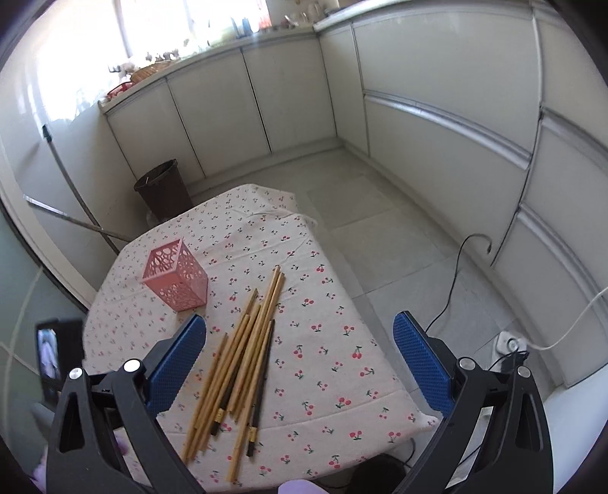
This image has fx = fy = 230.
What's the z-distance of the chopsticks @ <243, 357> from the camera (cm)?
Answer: 30 cm
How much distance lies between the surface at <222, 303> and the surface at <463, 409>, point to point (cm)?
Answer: 38 cm
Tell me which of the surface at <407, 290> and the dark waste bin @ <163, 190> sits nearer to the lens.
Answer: the surface at <407, 290>
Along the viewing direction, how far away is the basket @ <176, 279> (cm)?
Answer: 32 cm
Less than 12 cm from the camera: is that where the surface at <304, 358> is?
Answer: no
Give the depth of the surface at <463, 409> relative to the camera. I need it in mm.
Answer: 43 mm
